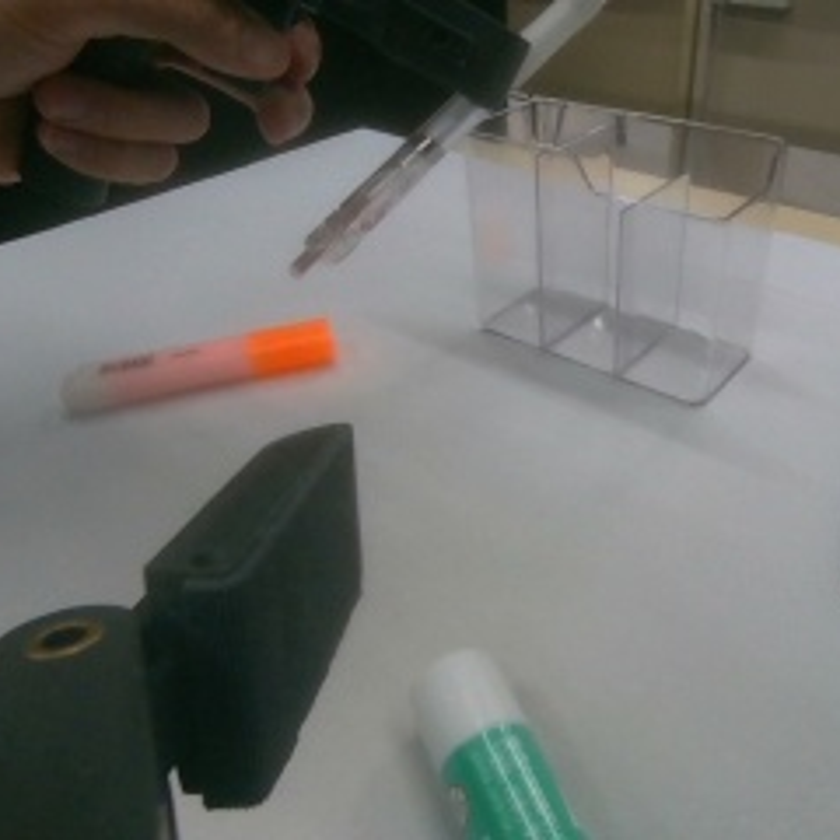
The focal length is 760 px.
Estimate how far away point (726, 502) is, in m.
0.28
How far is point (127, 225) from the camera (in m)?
0.51
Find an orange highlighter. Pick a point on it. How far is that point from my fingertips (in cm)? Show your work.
Where the fingertips would meet: pixel (594, 464), depth ≈ 11.2 cm
Orange highlighter: pixel (292, 348), depth ≈ 35.8 cm
Ahead = object depth − fingertip depth = 35.8 − 11.2 = 24.6 cm
Right of the fingertips ≈ -12.3 cm
Down from the fingertips ≈ -4.0 cm
Distance = √(ahead² + right² + down²) = √(24.6² + (-12.3)² + (-4.0)²) = 27.8 cm
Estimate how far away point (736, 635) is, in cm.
23.6
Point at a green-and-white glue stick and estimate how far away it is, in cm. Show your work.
Position in the image: (491, 764)
Opposite edges: (442, 783), (532, 738)
Size in pixels = √((532 − 442)² + (783 − 738)²) = 101 px
Actual size ≈ 2.4 cm
Depth = focal length × actual size / size in pixels = 760 × 2.4 / 101 = 18.1 cm
